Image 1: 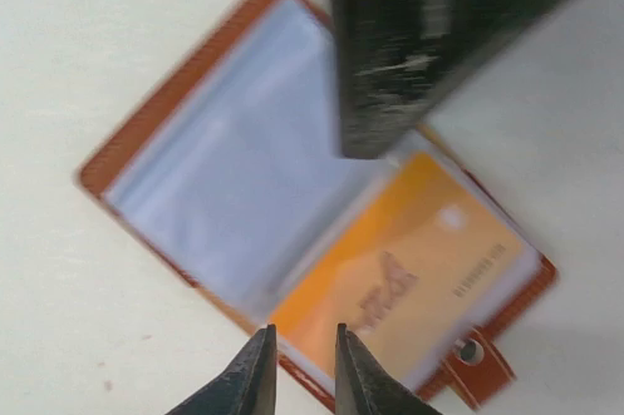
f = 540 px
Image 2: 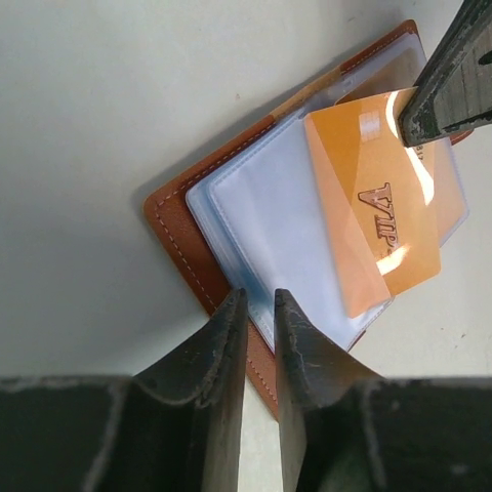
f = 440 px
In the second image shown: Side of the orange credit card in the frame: right.
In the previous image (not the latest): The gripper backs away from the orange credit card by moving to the left.
